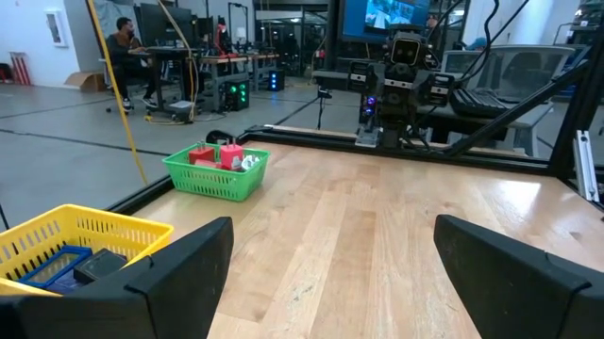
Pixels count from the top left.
Prompt: Between the spot at column 196, row 160 and the spot at column 442, row 152, how much farther out is the latter? A rough figure will do. Reply in plain English.
Response: That's about 174mm.

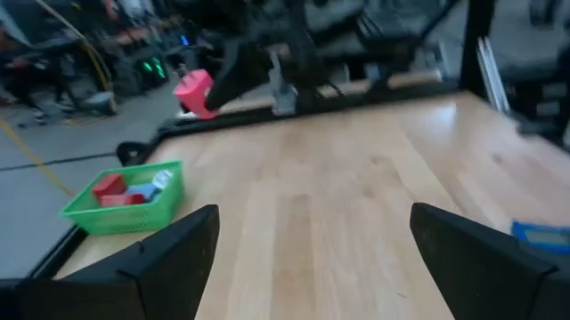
Prompt: Between the spot at column 247, row 123 and the spot at column 24, row 220, how much farther out is the latter? A rough figure will do. Reply in plain English.
Response: That's about 1395mm.

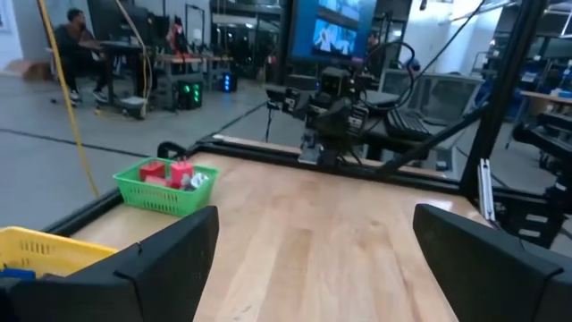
Prompt: Between the spot at column 418, row 283 and the spot at column 176, row 133, how much farther out is the latter? A rough figure will do. Reply in plain English.
Response: That's about 3221mm.

